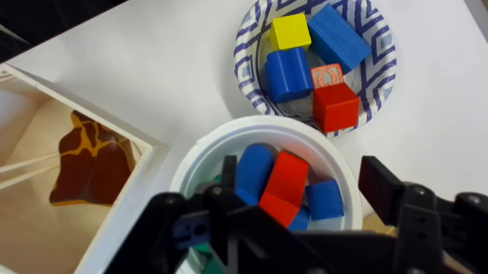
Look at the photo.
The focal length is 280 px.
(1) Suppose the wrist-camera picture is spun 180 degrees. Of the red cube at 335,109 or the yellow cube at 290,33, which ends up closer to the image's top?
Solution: the red cube
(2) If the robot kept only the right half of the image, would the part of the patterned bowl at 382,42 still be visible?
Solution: yes
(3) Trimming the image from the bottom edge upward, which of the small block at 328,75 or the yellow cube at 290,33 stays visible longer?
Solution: the yellow cube
